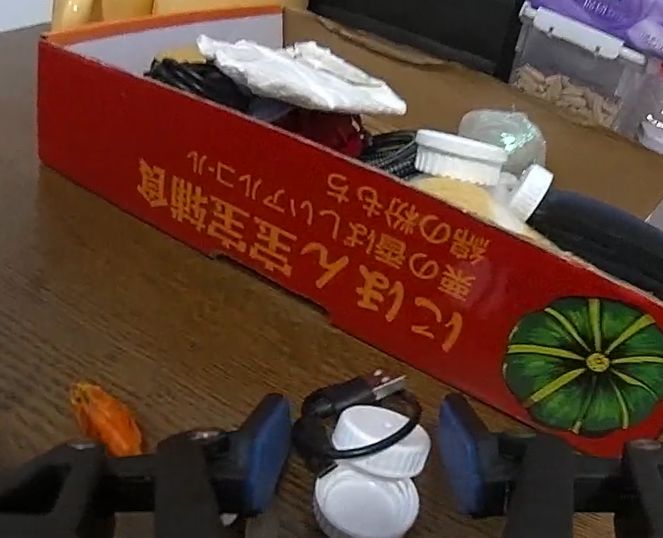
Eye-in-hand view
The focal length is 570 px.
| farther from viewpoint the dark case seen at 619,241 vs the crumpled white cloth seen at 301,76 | the crumpled white cloth |
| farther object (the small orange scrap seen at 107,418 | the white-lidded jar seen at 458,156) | the white-lidded jar |
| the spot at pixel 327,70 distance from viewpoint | 12.1 in |
